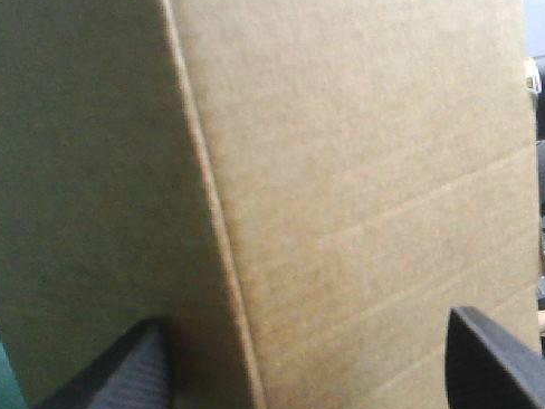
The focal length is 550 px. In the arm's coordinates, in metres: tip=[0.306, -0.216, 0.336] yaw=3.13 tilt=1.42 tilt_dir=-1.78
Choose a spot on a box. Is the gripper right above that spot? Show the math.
Box: pixel (279, 160)
Where the gripper would land: (308, 353)
Gap right in the image: about -0.034 m
Gap up in the image: about 0.017 m
Image right, in the arm's axes = (cos(yaw), sin(yaw)) = (cos(3.13), sin(3.13)) = (-1.000, 0.012)
Image up, in the arm's axes = (-sin(yaw), cos(yaw)) = (-0.012, -1.000)
Move = gap right * image right + gap up * image up = -0.034 * (-1.000, 0.012) + 0.017 * (-0.012, -1.000) = (0.034, -0.017) m
Goal = tip + move = (0.306, -0.216) + (0.034, -0.017) = (0.340, -0.233) m
Distance to move = sqrt(0.034^2 + (-0.017)^2) = 0.038 m
Lined up (within 0.02 m)? 0.038 >= 0.02, so no
